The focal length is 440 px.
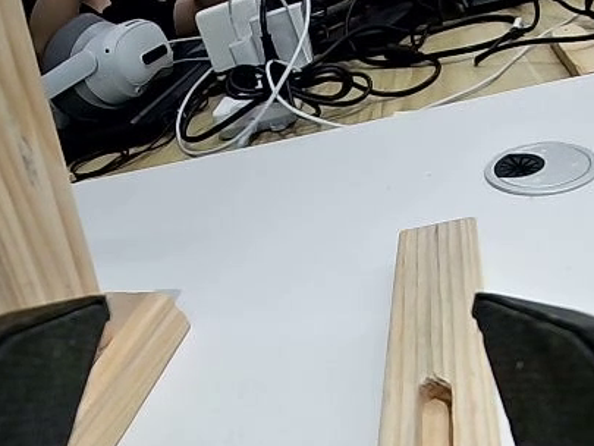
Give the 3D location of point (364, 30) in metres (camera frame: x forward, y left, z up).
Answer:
(0.580, -0.082, 0.232)

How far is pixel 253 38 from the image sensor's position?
52.6 centimetres

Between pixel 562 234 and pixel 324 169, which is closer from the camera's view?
pixel 562 234

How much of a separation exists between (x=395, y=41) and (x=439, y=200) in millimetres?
392

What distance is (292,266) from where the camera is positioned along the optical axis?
0.842 ft

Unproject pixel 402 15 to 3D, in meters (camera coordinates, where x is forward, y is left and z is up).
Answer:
(0.619, -0.136, 0.265)

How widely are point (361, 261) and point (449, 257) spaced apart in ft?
0.185

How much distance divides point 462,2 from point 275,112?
0.324 metres

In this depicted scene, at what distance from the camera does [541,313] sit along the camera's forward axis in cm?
7.6

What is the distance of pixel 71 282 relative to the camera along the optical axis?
0.175m

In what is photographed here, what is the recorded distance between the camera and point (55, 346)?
7.4 cm

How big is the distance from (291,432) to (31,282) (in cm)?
11.2

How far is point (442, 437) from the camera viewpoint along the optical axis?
0.135 metres

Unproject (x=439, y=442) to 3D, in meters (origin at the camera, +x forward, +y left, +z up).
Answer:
(0.134, -0.045, -0.069)

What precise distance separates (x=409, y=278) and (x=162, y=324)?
12.2 centimetres

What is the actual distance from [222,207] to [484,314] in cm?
26.8

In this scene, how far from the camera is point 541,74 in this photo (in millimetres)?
402

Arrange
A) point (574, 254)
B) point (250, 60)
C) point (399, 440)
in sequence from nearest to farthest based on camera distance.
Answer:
point (399, 440)
point (574, 254)
point (250, 60)

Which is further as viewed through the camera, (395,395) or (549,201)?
(549,201)

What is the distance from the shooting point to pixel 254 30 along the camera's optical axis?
0.521 meters

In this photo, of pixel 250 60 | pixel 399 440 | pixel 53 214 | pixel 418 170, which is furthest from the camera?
pixel 250 60

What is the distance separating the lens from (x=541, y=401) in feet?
0.237

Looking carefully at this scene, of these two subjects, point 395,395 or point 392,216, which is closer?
point 395,395
